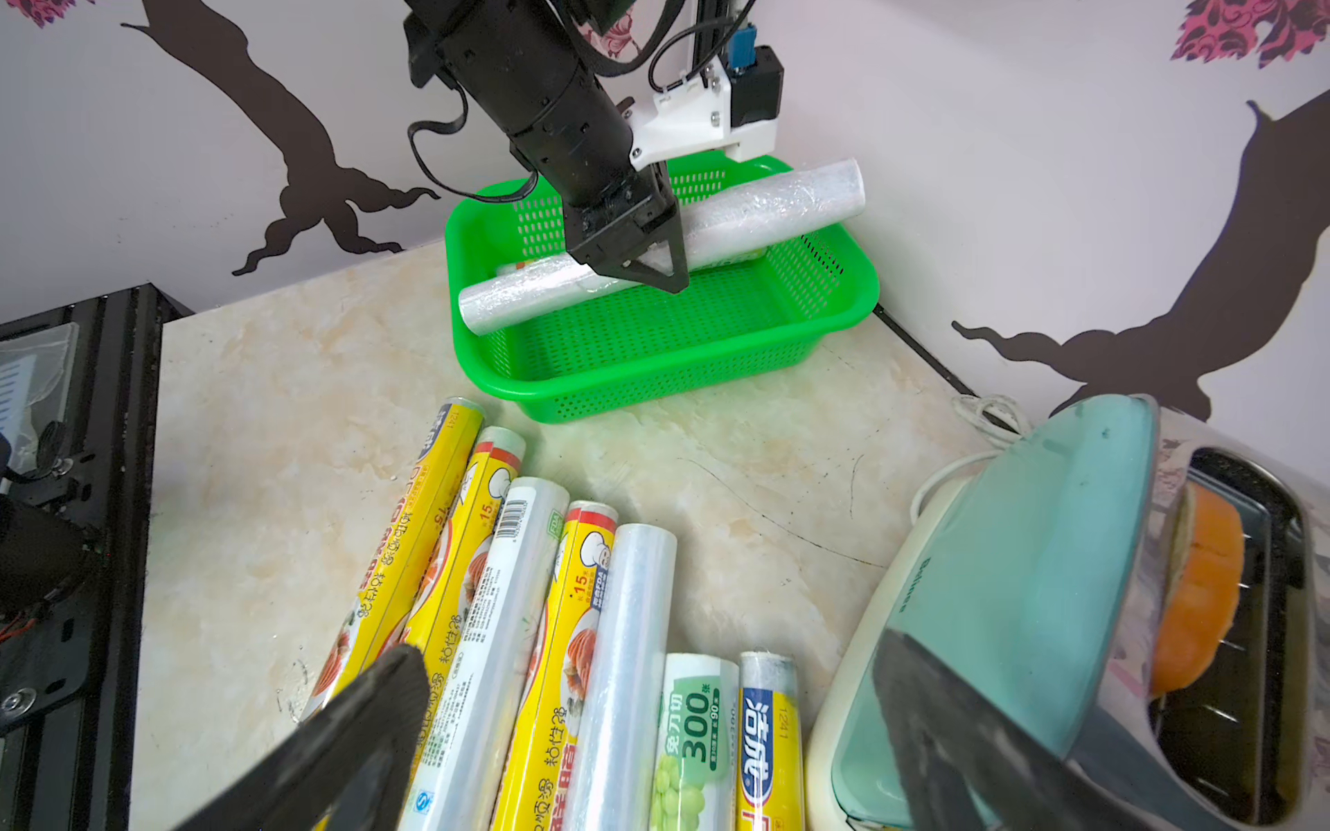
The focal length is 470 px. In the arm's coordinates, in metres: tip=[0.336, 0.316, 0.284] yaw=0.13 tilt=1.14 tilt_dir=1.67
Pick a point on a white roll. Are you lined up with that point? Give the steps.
White roll: at (616, 746)
Going straight down, the gripper lands at: (628, 750)
Error right in the picture ≈ -0.007 m
Error up in the picture ≈ 0.002 m
Picture right, in the arm's axes = (cos(yaw), sin(yaw)) = (cos(0.13), sin(0.13)) = (0.992, 0.130)
Picture up, in the arm's axes = (-sin(yaw), cos(yaw)) = (-0.130, 0.992)
Move = error right × picture right + error up × picture up = -0.007 × (0.992, 0.130) + 0.002 × (-0.130, 0.992) = (-0.007, 0.001) m
Goal = tip + move = (0.336, 0.316) + (-0.007, 0.001) = (0.329, 0.317) m
Distance to move = √((-0.007)² + 0.001²) = 0.007 m
Lined up (within 0.02 m)? 0.007 < 0.02, so yes
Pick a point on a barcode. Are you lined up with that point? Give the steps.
Barcode: at (515, 509)
Going straight down, the gripper lands at: (628, 750)
Error right in the picture ≈ -0.088 m
Error up in the picture ≈ 0.135 m
Picture right, in the arm's axes = (cos(yaw), sin(yaw)) = (cos(0.13), sin(0.13)) = (0.992, 0.130)
Picture up, in the arm's axes = (-sin(yaw), cos(yaw)) = (-0.130, 0.992)
Move = error right × picture right + error up × picture up = -0.088 × (0.992, 0.130) + 0.135 × (-0.130, 0.992) = (-0.105, 0.122) m
Goal = tip + move = (0.336, 0.316) + (-0.105, 0.122) = (0.231, 0.438) m
Distance to move = √((-0.105)² + 0.122²) = 0.161 m
Lined up (within 0.02 m)? 0.161 ≥ 0.02, so no
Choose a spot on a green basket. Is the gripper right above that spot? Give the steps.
Green basket: at (584, 379)
Going straight down, the gripper lands at: (628, 750)
Error right in the picture ≈ -0.043 m
Error up in the picture ≈ 0.218 m
Picture right, in the arm's axes = (cos(yaw), sin(yaw)) = (cos(0.13), sin(0.13)) = (0.992, 0.130)
Picture up, in the arm's axes = (-sin(yaw), cos(yaw)) = (-0.130, 0.992)
Move = error right × picture right + error up × picture up = -0.043 × (0.992, 0.130) + 0.218 × (-0.130, 0.992) = (-0.071, 0.211) m
Goal = tip + move = (0.336, 0.316) + (-0.071, 0.211) = (0.265, 0.527) m
Distance to move = √((-0.071)² + 0.211²) = 0.223 m
Lined up (within 0.02 m)? 0.223 ≥ 0.02, so no
